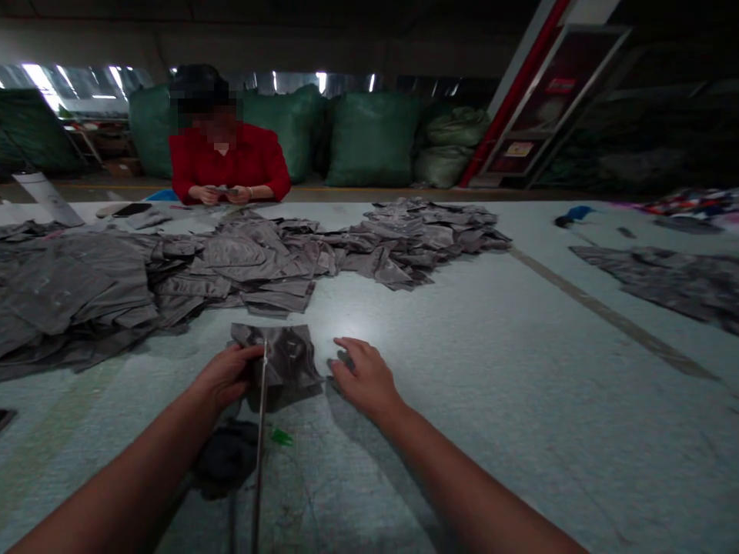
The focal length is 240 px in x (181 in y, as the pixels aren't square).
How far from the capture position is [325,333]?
1.393 ft

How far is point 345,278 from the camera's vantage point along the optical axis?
58.0 centimetres

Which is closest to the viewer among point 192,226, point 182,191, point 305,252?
point 305,252

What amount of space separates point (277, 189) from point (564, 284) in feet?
3.395

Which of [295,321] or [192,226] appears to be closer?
[295,321]

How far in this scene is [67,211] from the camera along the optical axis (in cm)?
56.2

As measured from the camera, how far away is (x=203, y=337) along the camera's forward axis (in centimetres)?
35.8

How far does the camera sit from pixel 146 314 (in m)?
0.302

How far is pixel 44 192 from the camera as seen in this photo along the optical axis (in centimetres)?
50.0

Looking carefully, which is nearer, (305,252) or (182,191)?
(305,252)

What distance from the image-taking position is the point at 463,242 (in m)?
0.734

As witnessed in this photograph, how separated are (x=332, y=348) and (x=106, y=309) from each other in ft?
1.212

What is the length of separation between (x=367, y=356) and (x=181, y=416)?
0.747ft

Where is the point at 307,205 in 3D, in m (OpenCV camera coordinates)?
(-0.277, -0.426, 1.005)

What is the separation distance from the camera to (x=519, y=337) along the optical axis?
1.711 feet

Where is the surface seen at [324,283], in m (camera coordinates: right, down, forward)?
(-0.108, 0.020, 0.545)

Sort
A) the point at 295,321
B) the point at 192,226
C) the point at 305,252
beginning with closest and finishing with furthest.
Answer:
the point at 295,321 → the point at 305,252 → the point at 192,226

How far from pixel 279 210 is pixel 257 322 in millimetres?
699

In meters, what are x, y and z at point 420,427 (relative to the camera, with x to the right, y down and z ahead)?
(0.050, 0.213, 0.280)

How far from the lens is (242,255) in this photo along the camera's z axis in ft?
1.644

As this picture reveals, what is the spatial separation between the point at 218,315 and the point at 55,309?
240mm

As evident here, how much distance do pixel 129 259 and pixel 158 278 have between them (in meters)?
0.063
